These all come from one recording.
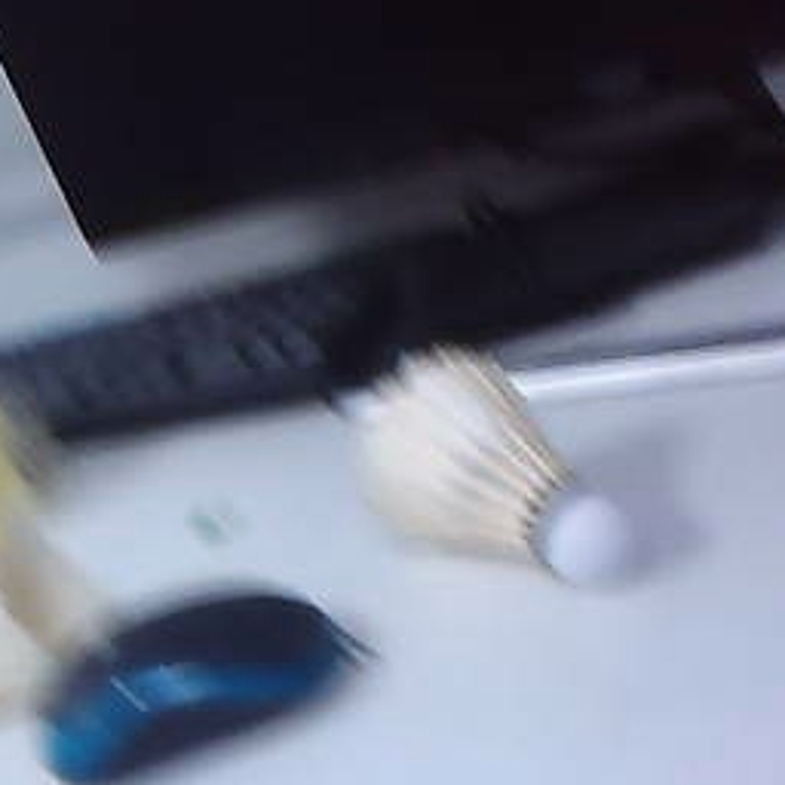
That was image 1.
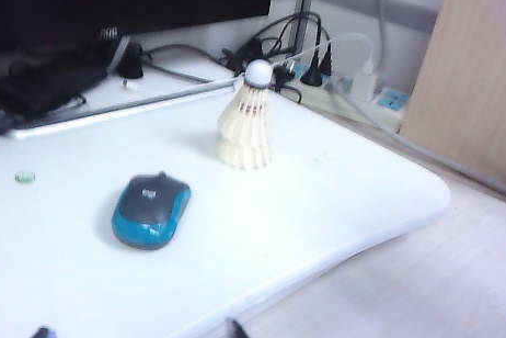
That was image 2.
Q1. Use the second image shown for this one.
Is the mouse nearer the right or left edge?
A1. left

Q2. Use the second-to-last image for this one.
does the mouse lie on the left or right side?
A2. left

